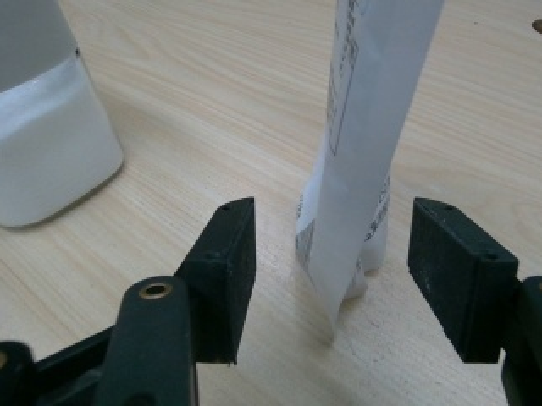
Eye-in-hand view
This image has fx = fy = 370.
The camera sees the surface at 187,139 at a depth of 0.23 m.
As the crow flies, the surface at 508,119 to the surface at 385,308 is 0.17 m.
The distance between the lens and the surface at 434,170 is 0.21 m.
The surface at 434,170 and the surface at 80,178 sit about 0.19 m from each other.
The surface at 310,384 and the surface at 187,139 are 0.16 m apart.
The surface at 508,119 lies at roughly 0.24 m from the camera.
